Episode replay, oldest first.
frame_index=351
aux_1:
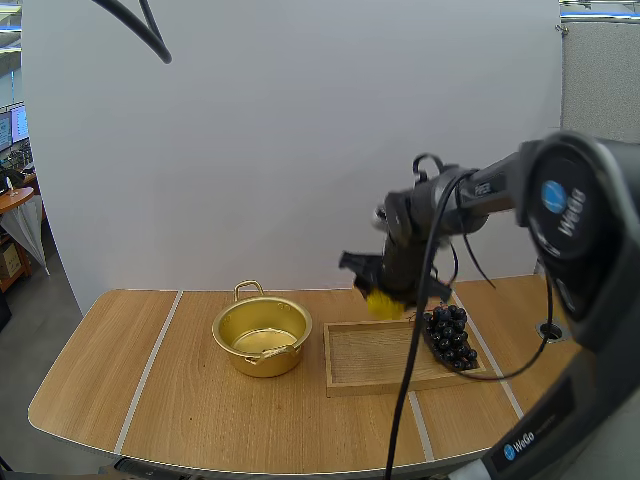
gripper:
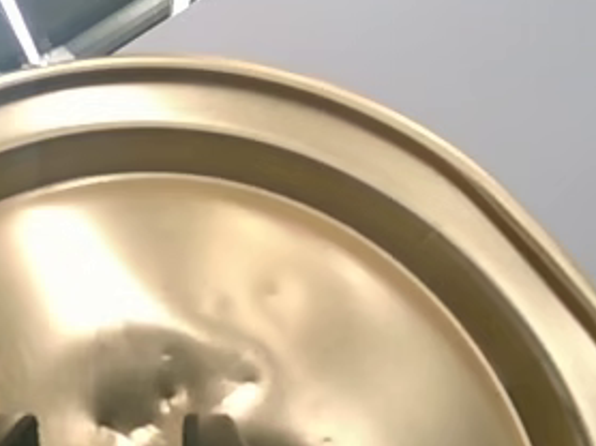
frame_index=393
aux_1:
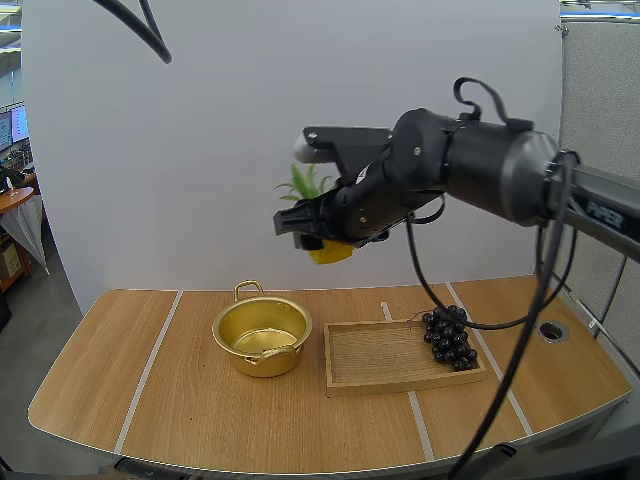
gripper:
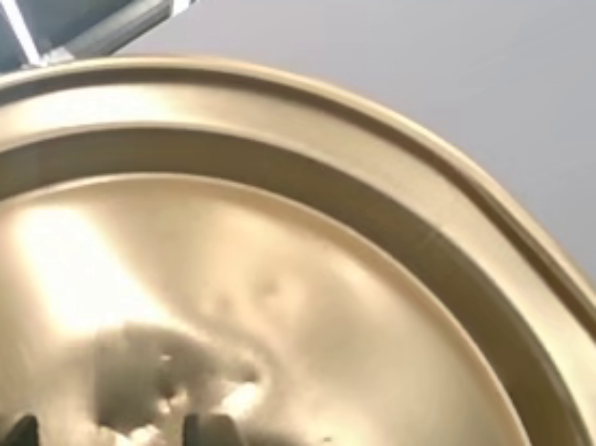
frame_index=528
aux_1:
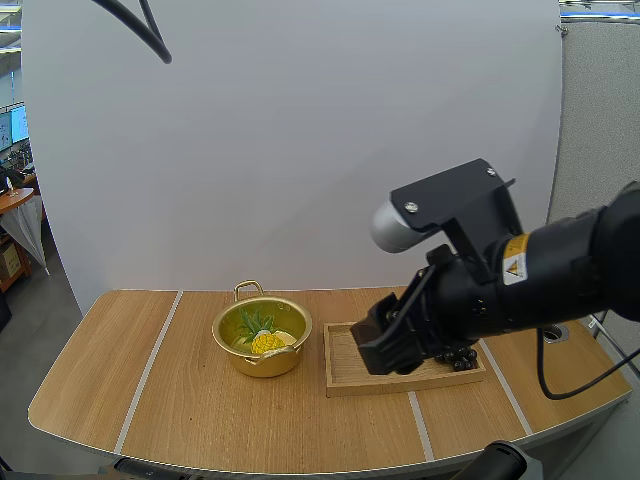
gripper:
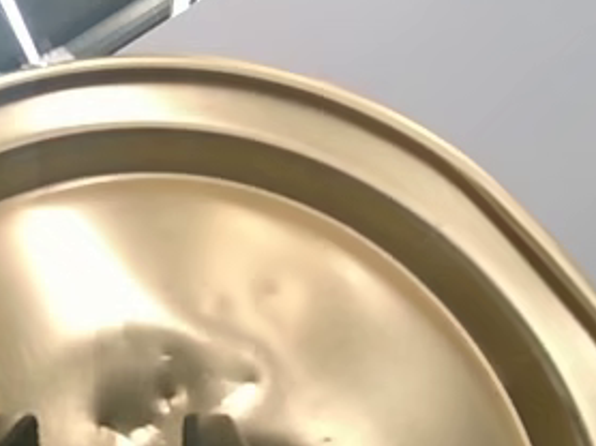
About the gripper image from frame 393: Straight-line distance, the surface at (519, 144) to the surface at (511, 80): 3.4 cm.
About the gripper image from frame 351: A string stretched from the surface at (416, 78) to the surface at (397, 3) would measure 4.5 cm.
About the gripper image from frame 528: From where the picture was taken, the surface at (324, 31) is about 40.6 cm away.
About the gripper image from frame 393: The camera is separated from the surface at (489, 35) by 41.2 cm.
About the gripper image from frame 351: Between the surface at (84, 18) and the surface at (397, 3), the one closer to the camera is the surface at (397, 3).
